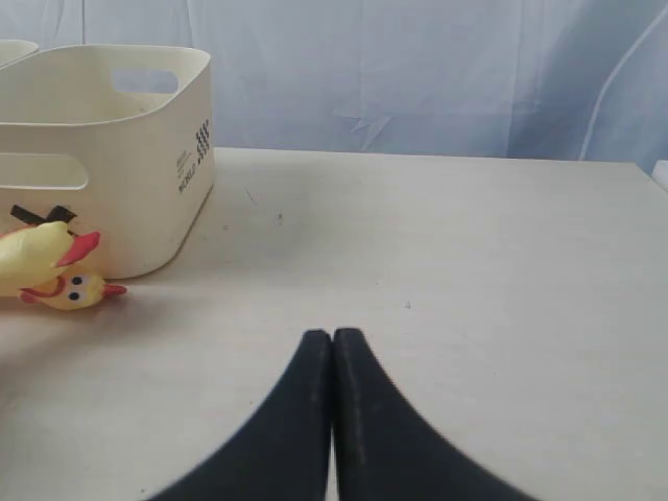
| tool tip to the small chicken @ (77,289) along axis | 24 cm. |
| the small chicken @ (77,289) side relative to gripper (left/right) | Left. |
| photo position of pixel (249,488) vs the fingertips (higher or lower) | Lower. |
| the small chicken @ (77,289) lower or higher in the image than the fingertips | Higher. |
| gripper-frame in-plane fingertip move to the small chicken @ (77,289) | Left 18 cm, down 10 cm. |
